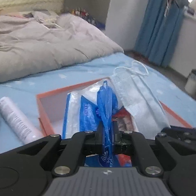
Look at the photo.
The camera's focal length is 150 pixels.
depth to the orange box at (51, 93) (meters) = 0.401
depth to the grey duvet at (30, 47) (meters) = 0.608
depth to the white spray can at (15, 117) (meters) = 0.387
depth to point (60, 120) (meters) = 0.477
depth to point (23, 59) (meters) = 0.567
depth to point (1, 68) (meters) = 0.517
